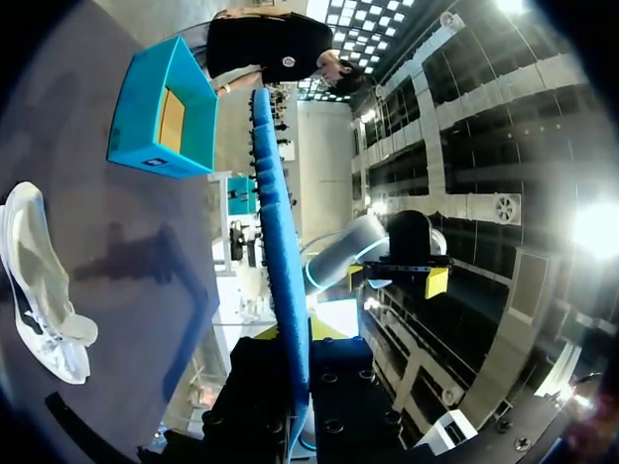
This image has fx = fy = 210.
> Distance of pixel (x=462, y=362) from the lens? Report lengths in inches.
138.6 inches
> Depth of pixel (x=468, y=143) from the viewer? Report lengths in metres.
3.634 metres
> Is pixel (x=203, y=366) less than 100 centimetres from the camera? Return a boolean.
false
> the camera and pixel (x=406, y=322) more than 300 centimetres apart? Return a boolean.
true
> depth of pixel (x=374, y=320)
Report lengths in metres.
7.140 metres
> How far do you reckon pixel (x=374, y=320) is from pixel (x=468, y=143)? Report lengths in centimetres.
665.3 centimetres
